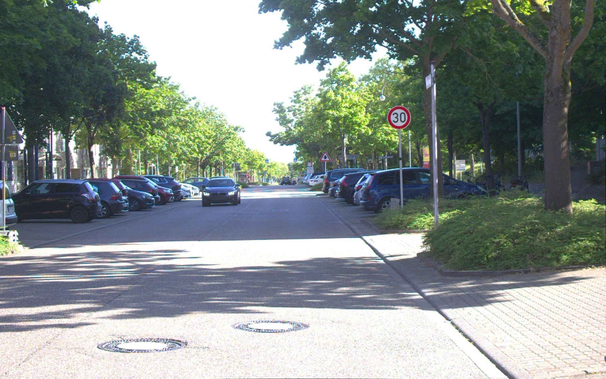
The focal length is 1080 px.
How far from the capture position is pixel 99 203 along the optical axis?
121 ft

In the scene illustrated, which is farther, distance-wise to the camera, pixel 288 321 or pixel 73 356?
pixel 288 321

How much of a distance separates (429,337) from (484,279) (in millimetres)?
4495

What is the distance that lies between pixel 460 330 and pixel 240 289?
173 inches

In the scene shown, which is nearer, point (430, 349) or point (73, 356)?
point (73, 356)

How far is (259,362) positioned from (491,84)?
27.2m

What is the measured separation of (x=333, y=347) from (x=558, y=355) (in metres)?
2.02

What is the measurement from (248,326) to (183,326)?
0.66 m

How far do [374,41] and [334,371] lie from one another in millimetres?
22746

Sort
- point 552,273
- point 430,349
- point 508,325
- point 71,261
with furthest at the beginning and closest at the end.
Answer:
point 71,261 → point 552,273 → point 508,325 → point 430,349

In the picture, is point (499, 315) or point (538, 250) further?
point (538, 250)

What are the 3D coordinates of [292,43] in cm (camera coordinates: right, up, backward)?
(-22, 374, -2868)

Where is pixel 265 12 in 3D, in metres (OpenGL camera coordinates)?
(-1.00, 4.86, -30.62)

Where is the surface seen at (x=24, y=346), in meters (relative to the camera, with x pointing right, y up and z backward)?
(-2.50, -1.45, -9.79)

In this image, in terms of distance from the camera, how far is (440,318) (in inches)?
465

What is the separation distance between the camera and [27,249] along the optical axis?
23.0m

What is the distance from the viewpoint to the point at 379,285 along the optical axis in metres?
15.2

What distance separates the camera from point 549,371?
8.42 meters

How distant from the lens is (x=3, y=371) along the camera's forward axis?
27.8 ft

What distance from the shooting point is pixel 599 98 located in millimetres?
38536

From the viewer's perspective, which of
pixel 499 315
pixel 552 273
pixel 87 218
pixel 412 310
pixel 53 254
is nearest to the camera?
pixel 499 315

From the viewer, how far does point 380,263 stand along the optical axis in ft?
63.1

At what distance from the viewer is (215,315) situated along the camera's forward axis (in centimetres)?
1187
